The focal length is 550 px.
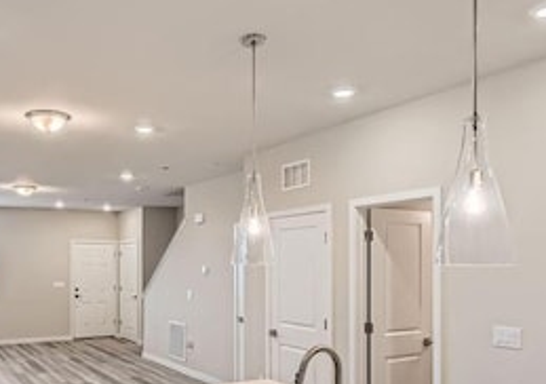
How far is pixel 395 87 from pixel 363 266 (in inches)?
54.6

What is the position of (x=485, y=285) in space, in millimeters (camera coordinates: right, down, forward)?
(1262, 607, 3527)

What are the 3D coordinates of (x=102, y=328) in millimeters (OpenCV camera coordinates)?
(-3567, 2821, 10632)

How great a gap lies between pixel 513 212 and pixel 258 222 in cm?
158

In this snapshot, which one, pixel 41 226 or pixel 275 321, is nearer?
pixel 275 321

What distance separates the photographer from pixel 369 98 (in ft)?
13.4

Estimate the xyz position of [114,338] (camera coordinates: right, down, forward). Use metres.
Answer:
(-3.30, 3.04, 10.63)

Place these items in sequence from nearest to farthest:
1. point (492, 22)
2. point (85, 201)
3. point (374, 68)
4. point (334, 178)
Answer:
point (492, 22)
point (374, 68)
point (334, 178)
point (85, 201)

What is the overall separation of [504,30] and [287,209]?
2561 mm

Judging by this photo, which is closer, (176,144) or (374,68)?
(374,68)

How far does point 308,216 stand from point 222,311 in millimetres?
2269

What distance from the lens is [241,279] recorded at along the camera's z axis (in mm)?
6085

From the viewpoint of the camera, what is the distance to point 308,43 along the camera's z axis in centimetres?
308

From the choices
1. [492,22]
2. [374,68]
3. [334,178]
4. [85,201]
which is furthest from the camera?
[85,201]

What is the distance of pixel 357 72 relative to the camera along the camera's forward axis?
11.7ft

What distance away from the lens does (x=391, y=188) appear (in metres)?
4.26

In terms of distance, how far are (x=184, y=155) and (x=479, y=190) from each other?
163 inches

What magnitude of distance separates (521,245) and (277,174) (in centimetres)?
252

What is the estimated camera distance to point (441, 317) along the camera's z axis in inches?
147

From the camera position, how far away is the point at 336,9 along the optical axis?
8.93ft

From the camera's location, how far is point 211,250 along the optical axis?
6964 millimetres

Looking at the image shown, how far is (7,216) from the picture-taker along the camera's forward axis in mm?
9931

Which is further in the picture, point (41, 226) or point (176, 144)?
point (41, 226)
